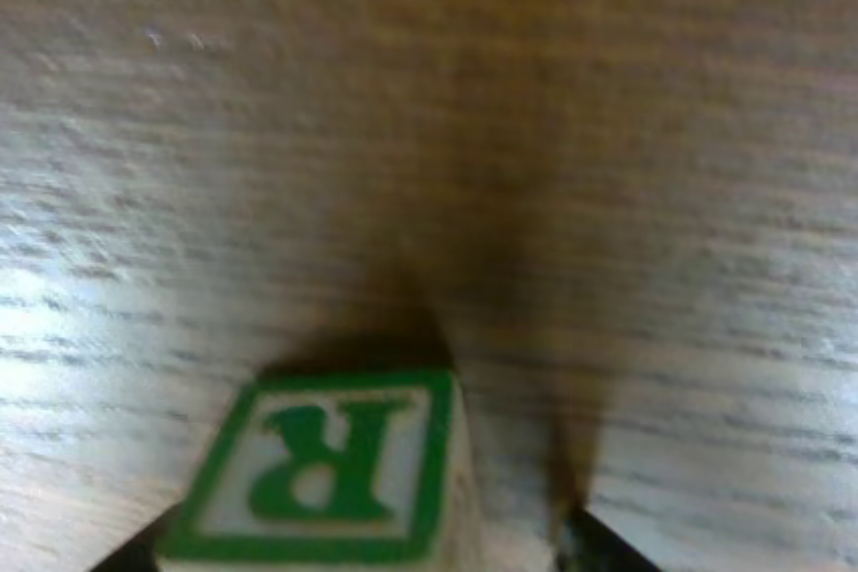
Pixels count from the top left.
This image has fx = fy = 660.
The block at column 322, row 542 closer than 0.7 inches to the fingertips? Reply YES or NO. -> NO
